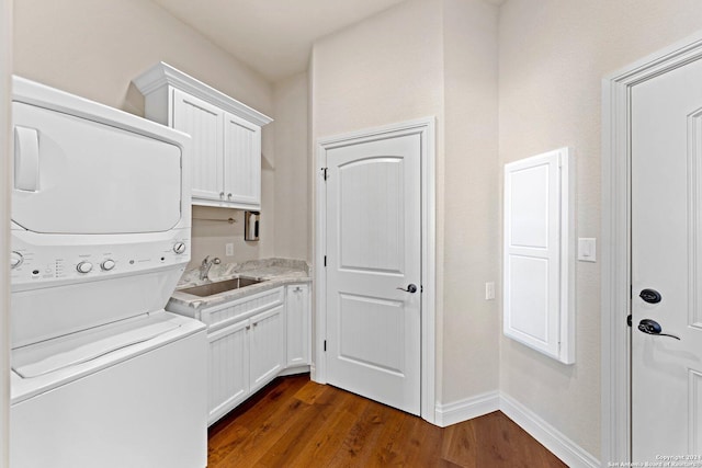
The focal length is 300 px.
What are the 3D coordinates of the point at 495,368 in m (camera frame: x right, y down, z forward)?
(1.03, 0.96, 2.15)

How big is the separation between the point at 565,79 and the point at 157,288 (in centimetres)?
249

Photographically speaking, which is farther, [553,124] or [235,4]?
[235,4]

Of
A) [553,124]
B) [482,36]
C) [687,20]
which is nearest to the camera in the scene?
[687,20]

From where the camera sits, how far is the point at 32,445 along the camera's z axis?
97 centimetres

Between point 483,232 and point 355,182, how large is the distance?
992mm

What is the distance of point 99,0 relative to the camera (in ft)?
6.07

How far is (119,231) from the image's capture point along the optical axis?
4.39ft

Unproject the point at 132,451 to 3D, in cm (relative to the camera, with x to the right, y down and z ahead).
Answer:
(-90, 89, 124)

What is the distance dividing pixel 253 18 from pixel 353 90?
937 millimetres

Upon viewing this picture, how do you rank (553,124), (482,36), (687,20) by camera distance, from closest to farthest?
(687,20), (553,124), (482,36)

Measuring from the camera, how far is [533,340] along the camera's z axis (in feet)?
6.02

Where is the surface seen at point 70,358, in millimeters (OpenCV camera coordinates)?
(-1055, 471, 1142)

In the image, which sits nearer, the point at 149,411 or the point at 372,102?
the point at 149,411

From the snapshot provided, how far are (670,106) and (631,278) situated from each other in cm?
76

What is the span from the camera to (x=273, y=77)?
125 inches

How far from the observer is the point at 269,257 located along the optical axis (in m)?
3.22

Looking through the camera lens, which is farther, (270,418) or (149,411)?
(270,418)

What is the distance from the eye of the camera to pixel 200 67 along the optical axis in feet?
8.16

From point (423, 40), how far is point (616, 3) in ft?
3.32

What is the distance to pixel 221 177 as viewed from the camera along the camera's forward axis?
2.27 meters

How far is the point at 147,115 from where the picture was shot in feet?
6.85

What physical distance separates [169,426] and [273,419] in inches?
32.2
